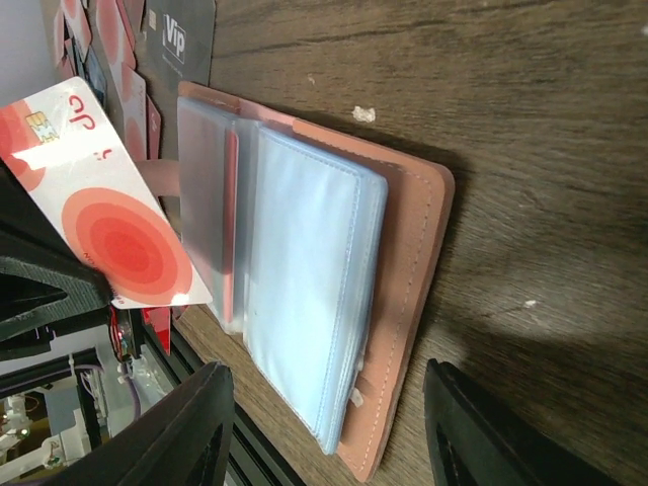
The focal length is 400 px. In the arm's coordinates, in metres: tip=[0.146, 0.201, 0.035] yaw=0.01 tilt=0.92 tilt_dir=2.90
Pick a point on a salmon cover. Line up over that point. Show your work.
Salmon cover: at (420, 253)
Spot straight below the gripper: (388, 358)
Error right in the image ≈ 0.008 m
Error up in the image ≈ 0.031 m
Image right, in the arm's axes = (cos(yaw), sin(yaw)) = (cos(0.01), sin(0.01)) = (1.000, 0.010)
Image up, in the arm's axes = (-sin(yaw), cos(yaw)) = (-0.010, 1.000)
Move = error right × image right + error up × image up = 0.008 × (1.000, 0.010) + 0.031 × (-0.010, 1.000) = (0.008, 0.031) m
Goal = tip + move = (0.146, 0.201) + (0.008, 0.031) = (0.154, 0.232) m
Distance to move = √(0.008² + 0.031²) = 0.032 m
Lined up before the move (within 0.02 m)? 0.032 ≥ 0.02, so no
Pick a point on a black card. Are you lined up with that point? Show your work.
Black card: at (178, 42)
Spot straight below the gripper: (388, 358)
Error right in the image ≈ -0.143 m
Error up in the image ≈ 0.106 m
Image right, in the arm's axes = (cos(yaw), sin(yaw)) = (cos(0.01), sin(0.01)) = (1.000, 0.010)
Image up, in the arm's axes = (-sin(yaw), cos(yaw)) = (-0.010, 1.000)
Move = error right × image right + error up × image up = -0.143 × (1.000, 0.010) + 0.106 × (-0.010, 1.000) = (-0.144, 0.105) m
Goal = tip + move = (0.146, 0.201) + (-0.144, 0.105) = (0.002, 0.306) m
Distance to move = √((-0.144)² + 0.105²) = 0.178 m
Lined up (within 0.02 m)? 0.178 ≥ 0.02, so no
